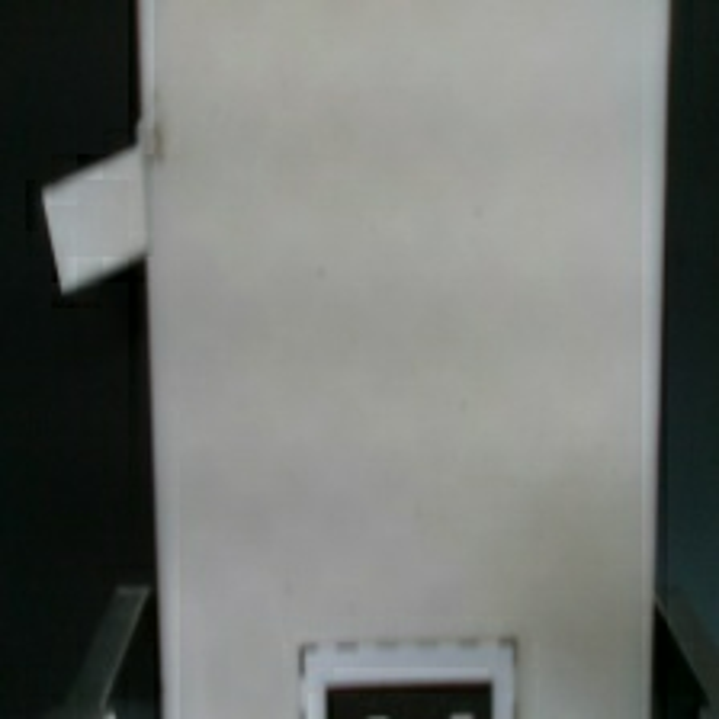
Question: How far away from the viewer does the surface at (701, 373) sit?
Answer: approx. 23.3 cm

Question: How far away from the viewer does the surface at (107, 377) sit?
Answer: approx. 22.3 cm

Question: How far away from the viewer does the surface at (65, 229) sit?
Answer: approx. 18.8 cm

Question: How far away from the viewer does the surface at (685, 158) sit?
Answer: approx. 22.5 cm

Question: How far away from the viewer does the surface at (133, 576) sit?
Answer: approx. 23.1 cm

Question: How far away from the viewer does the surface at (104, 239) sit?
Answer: approx. 18.9 cm

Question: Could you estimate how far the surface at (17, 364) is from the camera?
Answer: approx. 22.1 cm

